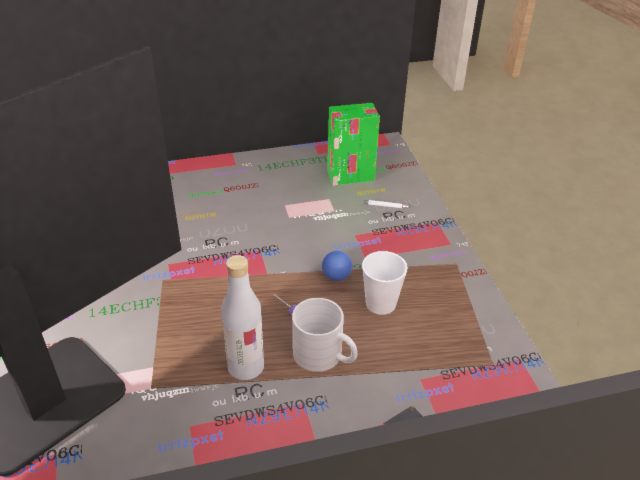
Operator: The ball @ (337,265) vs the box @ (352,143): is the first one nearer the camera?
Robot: yes
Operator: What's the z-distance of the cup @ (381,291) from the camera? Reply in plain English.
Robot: From the lens, the cup @ (381,291) is about 118.1 centimetres away.
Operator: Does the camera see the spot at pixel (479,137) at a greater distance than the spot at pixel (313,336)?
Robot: yes
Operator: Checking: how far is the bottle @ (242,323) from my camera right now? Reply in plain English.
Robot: The depth of the bottle @ (242,323) is 102.8 centimetres.
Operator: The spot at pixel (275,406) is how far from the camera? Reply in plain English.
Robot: The image puts the spot at pixel (275,406) at a depth of 108.0 centimetres.
